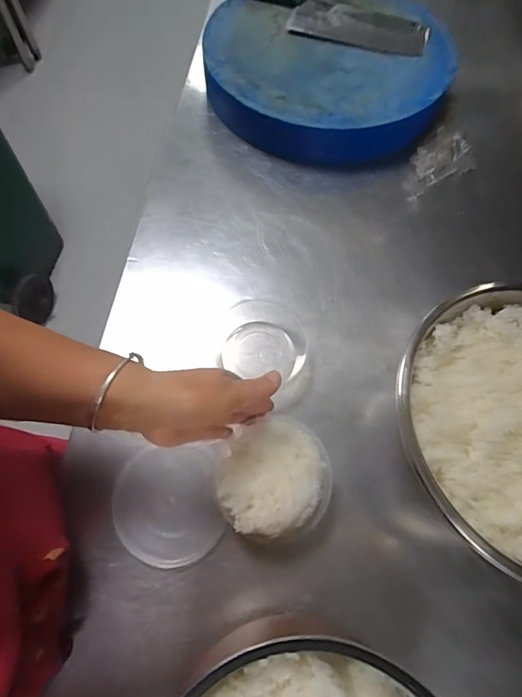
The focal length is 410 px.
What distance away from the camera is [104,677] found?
40.9cm

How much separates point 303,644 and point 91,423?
218 millimetres

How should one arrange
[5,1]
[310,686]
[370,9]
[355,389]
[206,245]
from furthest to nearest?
1. [5,1]
2. [370,9]
3. [206,245]
4. [355,389]
5. [310,686]

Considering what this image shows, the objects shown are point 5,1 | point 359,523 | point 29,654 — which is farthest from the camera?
point 5,1

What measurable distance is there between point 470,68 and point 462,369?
119.4 centimetres

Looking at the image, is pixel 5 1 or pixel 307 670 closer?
pixel 307 670

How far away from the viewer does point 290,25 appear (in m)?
0.681

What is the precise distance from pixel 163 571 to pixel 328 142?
25.04 inches

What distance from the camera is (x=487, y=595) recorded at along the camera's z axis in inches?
17.84

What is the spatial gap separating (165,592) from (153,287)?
0.368m

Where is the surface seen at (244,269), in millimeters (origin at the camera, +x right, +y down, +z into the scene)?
(-25, -118, 604)

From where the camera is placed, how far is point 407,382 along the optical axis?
43.2 cm

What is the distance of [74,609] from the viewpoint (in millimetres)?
429

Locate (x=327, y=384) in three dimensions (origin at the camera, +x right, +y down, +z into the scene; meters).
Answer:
(0.085, 0.043, 0.534)

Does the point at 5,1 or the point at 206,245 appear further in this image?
the point at 5,1

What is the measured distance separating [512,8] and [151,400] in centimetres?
137.8

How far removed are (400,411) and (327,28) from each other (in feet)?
2.228

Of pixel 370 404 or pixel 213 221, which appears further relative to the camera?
pixel 213 221

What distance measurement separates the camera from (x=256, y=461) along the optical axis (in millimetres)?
423

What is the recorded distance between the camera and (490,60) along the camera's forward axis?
3.710 feet

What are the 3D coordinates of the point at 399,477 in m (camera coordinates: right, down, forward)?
(0.157, 0.144, 0.489)

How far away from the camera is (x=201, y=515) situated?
0.466 metres

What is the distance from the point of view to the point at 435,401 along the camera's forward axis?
41.7cm
